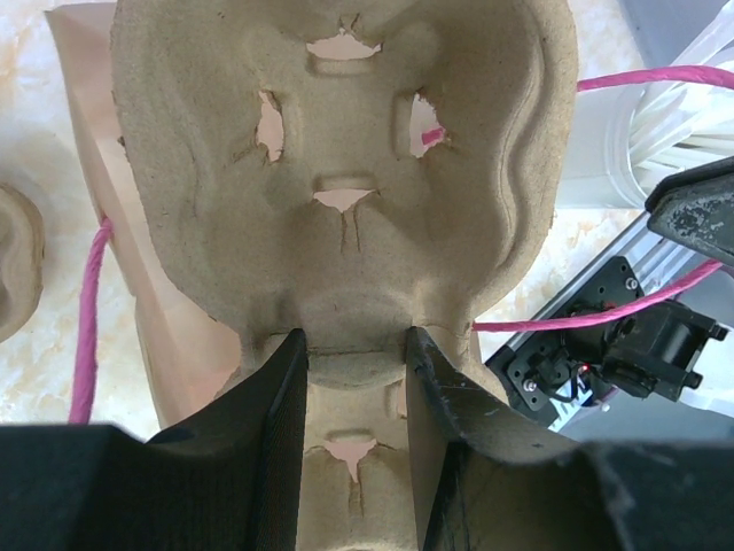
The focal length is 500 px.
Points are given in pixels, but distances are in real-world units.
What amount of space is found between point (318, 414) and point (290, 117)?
0.093 m

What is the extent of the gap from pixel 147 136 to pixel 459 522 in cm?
10.1

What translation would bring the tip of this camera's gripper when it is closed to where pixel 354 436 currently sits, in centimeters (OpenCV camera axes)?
(-0.2, 3.5, 1.9)

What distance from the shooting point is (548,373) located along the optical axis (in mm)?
547

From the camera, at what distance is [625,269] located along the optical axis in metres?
0.575

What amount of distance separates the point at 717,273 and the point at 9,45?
0.785m

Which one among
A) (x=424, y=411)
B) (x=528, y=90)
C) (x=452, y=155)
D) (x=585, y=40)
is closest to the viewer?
(x=424, y=411)

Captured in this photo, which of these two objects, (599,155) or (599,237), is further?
(599,237)

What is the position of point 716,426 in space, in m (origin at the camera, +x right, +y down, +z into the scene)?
(0.476, 0.206, 0.677)

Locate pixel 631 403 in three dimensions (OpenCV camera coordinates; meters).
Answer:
(0.326, 0.158, 0.613)

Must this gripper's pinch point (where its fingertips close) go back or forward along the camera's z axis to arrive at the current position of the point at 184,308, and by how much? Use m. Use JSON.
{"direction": "forward", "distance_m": 0.124}

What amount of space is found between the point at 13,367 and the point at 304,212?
1.122 ft

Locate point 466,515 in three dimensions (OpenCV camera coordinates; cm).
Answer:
(1.2, 3.0, 6.1)

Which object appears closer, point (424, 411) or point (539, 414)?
point (424, 411)

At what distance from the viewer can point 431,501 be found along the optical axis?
8.4 centimetres

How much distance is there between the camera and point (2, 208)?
29.1cm

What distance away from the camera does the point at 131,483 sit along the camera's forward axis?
3.7 cm

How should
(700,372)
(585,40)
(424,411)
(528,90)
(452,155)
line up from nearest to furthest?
(424,411) → (528,90) → (452,155) → (700,372) → (585,40)

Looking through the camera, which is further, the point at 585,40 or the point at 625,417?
the point at 625,417

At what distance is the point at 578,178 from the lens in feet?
1.380

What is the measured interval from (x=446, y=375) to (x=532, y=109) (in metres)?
0.066

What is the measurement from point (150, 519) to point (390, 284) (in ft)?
0.349

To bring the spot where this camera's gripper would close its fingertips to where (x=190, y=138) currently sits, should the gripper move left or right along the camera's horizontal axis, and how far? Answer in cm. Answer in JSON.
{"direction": "left", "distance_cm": 3.9}

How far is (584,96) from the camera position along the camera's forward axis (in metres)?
0.425

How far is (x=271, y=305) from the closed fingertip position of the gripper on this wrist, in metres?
0.028

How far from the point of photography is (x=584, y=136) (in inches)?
15.77

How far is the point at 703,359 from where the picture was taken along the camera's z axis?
1.353ft
